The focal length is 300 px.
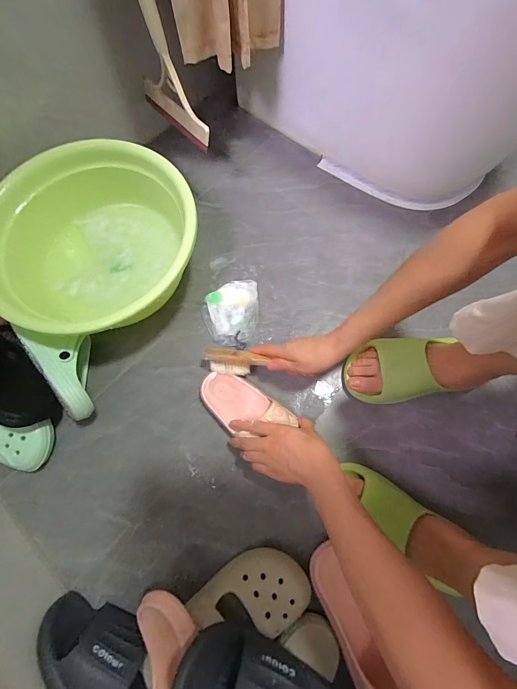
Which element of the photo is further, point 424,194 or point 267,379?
point 424,194

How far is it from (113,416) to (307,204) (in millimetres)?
588

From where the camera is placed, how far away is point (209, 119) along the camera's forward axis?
752 mm

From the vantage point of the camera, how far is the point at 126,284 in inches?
23.32

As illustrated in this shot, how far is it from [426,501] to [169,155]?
89.4cm

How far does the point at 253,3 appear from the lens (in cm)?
48.7

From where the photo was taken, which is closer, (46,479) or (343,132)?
(46,479)

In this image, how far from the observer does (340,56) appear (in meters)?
0.52

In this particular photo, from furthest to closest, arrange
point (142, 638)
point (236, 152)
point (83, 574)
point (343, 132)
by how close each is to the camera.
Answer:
1. point (236, 152)
2. point (343, 132)
3. point (83, 574)
4. point (142, 638)

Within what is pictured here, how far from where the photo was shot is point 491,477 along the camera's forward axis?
0.49 metres

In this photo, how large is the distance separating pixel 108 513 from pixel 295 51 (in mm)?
881

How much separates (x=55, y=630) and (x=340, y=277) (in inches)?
27.75

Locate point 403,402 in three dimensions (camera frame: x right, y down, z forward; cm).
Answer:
(25.7, 10.3, 52.9)

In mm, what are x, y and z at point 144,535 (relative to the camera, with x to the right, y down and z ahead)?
(-187, 313, 489)

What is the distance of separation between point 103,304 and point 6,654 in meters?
0.50

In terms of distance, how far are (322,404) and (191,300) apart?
1.066 feet

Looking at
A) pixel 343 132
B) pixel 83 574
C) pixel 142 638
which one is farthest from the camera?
pixel 343 132

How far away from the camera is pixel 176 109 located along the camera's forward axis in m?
0.58

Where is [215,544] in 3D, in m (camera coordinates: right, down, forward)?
(-0.069, 0.320, 0.476)

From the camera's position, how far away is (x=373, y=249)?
623 millimetres

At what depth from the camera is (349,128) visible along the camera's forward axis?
60.5cm

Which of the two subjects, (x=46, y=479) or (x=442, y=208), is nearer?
(x=46, y=479)

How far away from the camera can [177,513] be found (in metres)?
0.50
